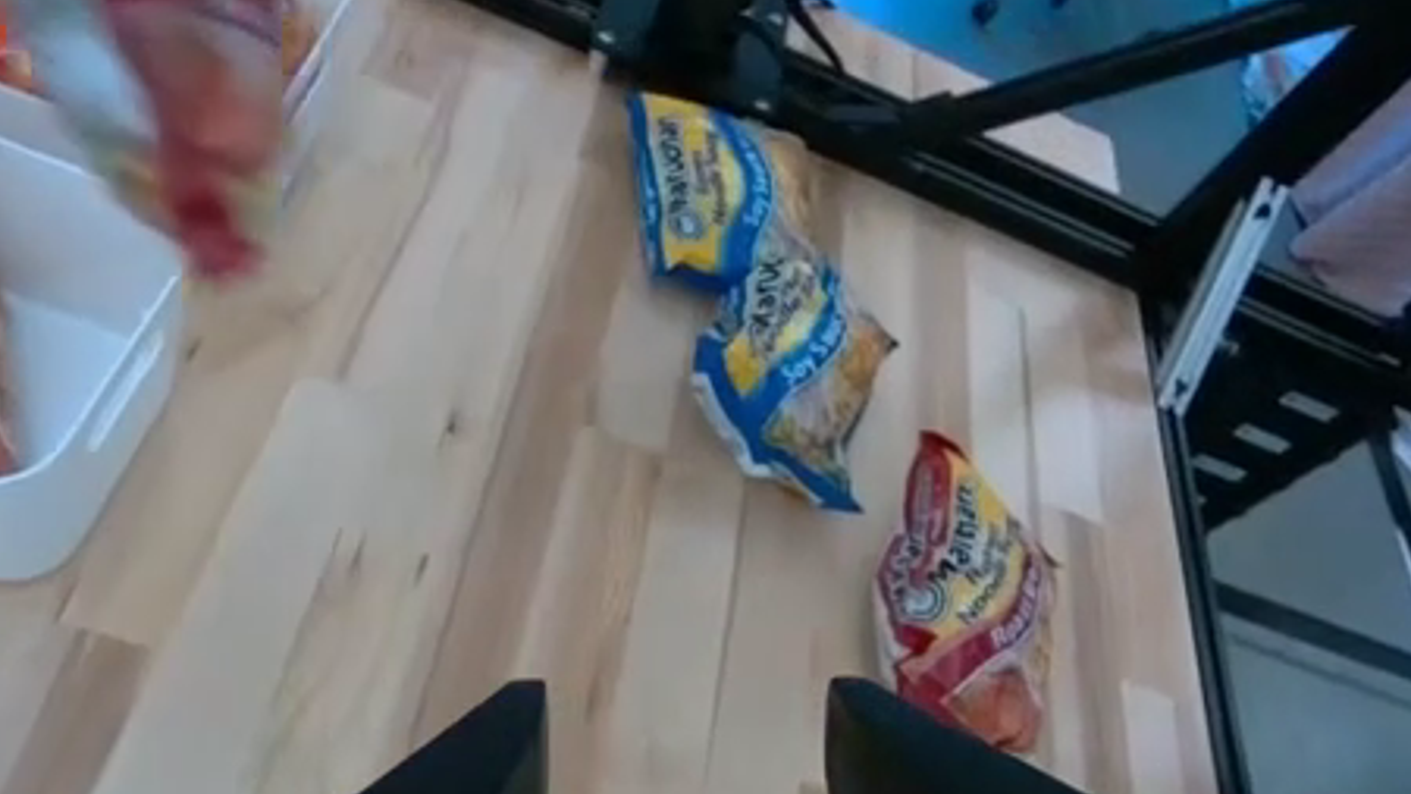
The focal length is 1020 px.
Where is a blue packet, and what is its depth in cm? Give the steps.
Location: (719, 174)
Opposite edges: (638, 191), (804, 191)
Span in the image = 804 - 638 = 166 px
True span ~ 9.8 cm
Depth = focal length * true span / span in the image = 1020 * 9.8 / 166 = 60.2 cm
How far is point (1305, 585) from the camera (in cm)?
204.6
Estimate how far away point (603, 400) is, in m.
0.51
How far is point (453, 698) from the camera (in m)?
0.41
